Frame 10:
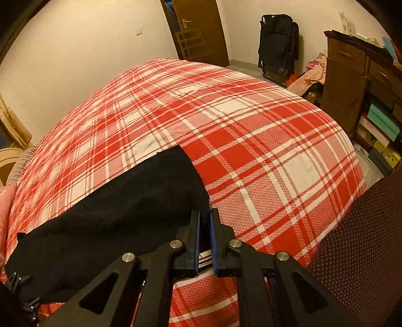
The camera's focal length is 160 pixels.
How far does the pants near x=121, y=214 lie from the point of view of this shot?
16.2 centimeters
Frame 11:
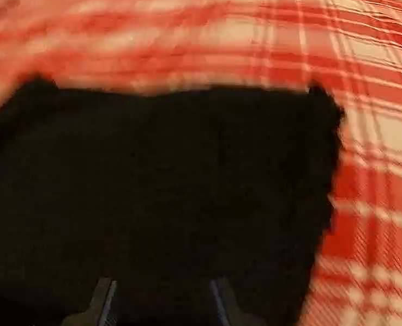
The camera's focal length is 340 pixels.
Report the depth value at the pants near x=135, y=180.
19.6 centimeters
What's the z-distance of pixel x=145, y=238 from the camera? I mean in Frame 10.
15.1 centimeters
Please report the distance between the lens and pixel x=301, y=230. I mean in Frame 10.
12.7 centimeters
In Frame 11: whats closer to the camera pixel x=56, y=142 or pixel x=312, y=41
Pixel x=56, y=142
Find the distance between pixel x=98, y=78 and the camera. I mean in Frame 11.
35.5 centimeters
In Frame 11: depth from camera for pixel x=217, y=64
33.1 centimeters
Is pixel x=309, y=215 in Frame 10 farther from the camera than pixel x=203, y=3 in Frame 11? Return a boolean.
False
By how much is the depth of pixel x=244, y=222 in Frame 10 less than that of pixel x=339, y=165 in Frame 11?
6.8 centimeters
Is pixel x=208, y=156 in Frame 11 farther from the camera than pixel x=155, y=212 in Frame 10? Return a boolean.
True
